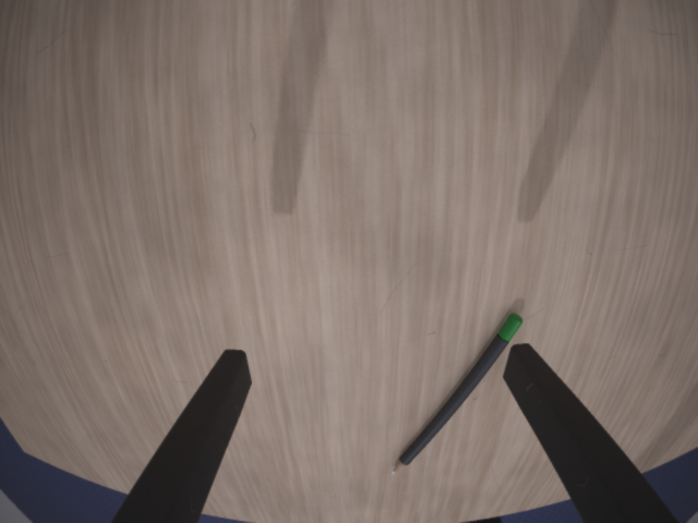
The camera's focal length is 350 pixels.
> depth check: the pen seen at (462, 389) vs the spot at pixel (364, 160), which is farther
The pen seen at (462, 389)
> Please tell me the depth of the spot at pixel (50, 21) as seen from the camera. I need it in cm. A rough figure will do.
10 cm
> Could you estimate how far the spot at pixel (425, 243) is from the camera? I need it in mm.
143 mm
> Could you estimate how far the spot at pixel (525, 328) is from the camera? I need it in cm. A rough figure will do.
16 cm
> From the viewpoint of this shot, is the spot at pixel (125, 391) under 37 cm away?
Yep
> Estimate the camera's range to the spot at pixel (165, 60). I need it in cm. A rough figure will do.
12 cm
